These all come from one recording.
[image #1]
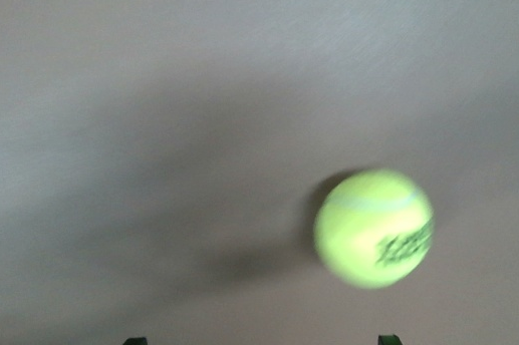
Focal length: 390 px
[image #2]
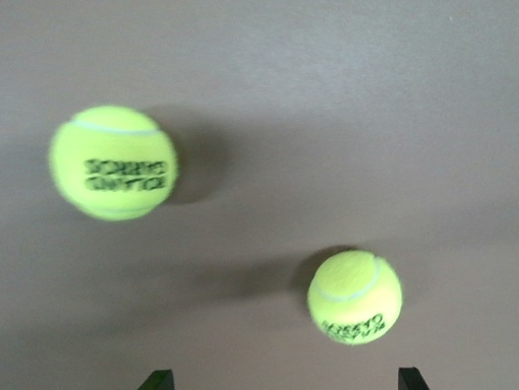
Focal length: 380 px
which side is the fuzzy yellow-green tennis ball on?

Left.

